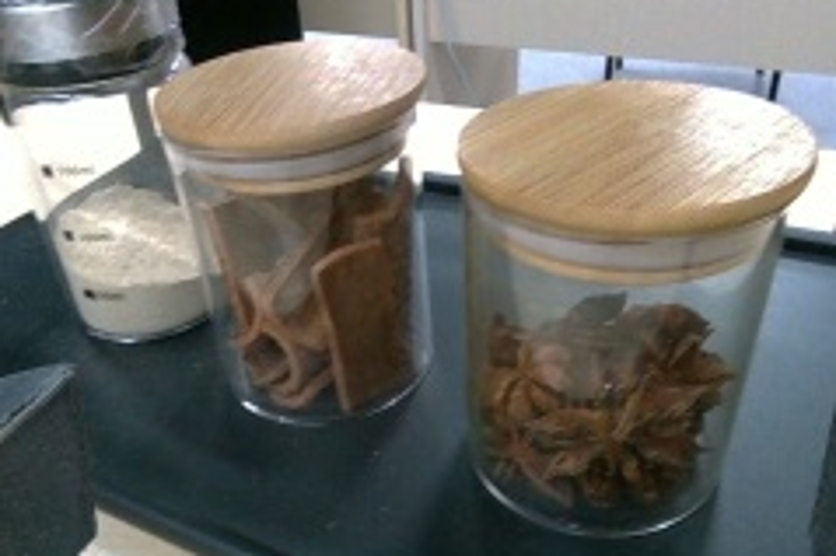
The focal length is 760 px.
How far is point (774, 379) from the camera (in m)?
0.214
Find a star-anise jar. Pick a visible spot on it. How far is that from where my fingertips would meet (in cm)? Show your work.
Where the fingertips would meet: at (436, 384), depth ≈ 11.2 cm
Star-anise jar: at (631, 176), depth ≈ 13.5 cm
Ahead = object depth - fingertip depth = 13.5 - 11.2 = 2.3 cm
Right of the fingertips ≈ 3.6 cm
Down from the fingertips ≈ -3.5 cm
Distance = √(ahead² + right² + down²) = √(2.3² + 3.6² + (-3.5)²) = 5.5 cm
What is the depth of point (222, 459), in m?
0.209
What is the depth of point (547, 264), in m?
0.141
